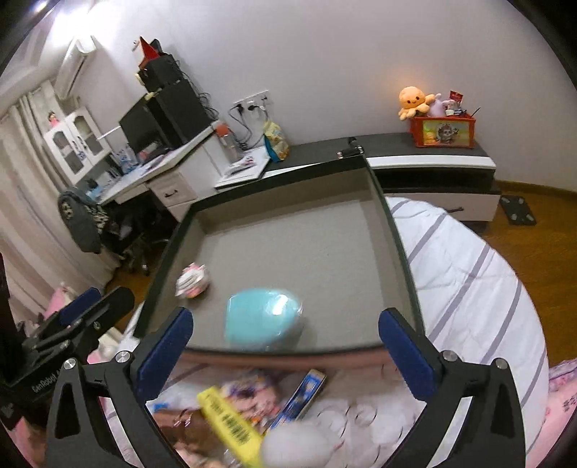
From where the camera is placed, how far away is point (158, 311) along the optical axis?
245 mm

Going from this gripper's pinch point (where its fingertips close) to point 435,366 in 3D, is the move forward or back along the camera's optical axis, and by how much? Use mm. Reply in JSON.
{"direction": "back", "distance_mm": 73}

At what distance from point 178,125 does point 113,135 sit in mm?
1342

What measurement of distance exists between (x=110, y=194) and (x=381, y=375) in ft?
6.781

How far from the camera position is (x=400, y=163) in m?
0.811

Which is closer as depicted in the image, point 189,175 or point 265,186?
point 265,186

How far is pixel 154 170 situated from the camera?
39.62 inches

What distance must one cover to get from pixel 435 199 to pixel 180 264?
104.2 centimetres

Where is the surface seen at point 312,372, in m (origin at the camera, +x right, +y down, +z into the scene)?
(0.023, 0.101, 0.158)

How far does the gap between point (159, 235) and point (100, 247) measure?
0.623 m

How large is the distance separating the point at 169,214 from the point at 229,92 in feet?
4.761

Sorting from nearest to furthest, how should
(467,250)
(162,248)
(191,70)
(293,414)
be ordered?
(293,414) < (467,250) < (191,70) < (162,248)

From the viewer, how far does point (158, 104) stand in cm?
88.6

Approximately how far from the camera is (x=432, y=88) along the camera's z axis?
730 mm

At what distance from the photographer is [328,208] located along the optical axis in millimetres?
298

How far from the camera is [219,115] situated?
4.027ft

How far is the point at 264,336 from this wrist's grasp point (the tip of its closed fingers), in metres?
0.057

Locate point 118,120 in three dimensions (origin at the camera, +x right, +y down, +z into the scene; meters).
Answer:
(-1.556, -1.184, 1.389)

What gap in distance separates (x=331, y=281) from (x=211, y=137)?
1.271m

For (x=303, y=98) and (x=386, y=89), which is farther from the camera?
(x=303, y=98)

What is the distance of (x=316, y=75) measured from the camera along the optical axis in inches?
35.49

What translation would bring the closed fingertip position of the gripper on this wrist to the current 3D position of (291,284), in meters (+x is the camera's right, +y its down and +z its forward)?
(0.007, 0.004, 0.110)

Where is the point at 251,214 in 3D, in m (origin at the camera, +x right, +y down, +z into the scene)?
(-0.050, -0.050, 0.337)

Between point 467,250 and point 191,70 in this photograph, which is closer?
point 467,250

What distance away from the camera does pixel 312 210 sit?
30.9 centimetres

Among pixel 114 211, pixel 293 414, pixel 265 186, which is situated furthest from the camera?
pixel 114 211

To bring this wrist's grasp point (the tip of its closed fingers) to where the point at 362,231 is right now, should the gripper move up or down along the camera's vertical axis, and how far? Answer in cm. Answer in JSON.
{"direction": "up", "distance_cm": 5.5}
